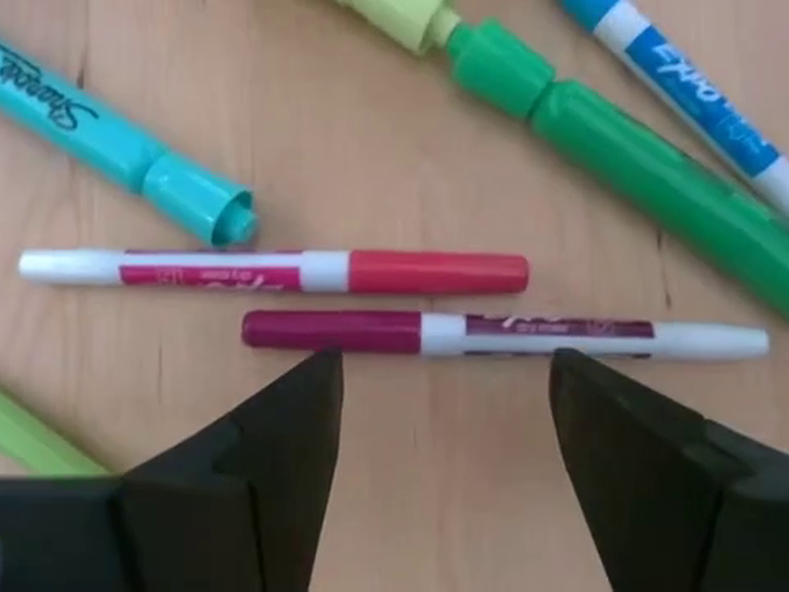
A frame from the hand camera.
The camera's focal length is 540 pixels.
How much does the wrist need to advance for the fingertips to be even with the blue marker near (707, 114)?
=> 5.9 centimeters.
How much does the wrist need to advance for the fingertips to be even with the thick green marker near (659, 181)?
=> 4.9 centimeters.
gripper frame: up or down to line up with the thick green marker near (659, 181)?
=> Move up.
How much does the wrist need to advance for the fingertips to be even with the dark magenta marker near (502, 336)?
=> 3.6 centimeters.
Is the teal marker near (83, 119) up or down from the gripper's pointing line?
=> Move the gripper up.
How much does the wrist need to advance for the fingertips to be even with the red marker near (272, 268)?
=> 4.1 centimeters.
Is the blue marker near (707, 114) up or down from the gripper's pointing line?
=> Move the gripper up.
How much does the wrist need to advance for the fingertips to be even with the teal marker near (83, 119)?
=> 4.9 centimeters.
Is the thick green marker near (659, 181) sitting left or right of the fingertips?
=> Right, that's it.
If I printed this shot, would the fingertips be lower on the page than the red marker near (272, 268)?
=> Yes.
